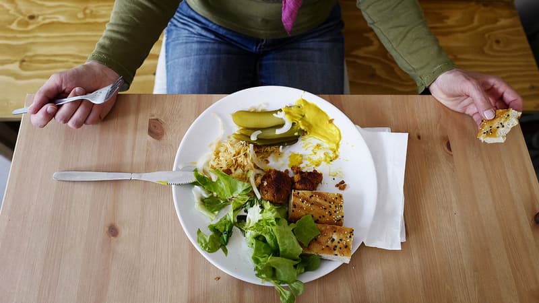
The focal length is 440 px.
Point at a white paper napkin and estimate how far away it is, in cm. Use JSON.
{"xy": [387, 186], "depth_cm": 61.5}
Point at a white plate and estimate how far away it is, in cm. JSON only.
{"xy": [346, 165], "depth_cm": 62.4}
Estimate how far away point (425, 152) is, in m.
0.648
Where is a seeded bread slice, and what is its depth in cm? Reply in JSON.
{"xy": [316, 207], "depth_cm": 57.4}
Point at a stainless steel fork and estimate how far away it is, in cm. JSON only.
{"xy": [91, 97], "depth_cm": 60.8}
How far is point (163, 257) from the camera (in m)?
0.575
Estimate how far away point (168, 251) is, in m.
0.579
